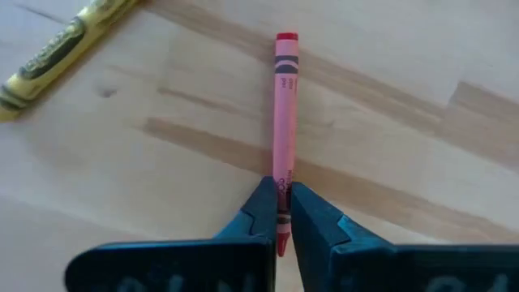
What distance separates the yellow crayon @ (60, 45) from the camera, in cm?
9.0 centimetres.
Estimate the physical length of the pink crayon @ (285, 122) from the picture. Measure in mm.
92 millimetres.
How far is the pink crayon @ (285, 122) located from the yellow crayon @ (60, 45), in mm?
84 millimetres.
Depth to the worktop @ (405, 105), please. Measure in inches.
4.5 inches.
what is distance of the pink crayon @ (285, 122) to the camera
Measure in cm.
10.3 centimetres.
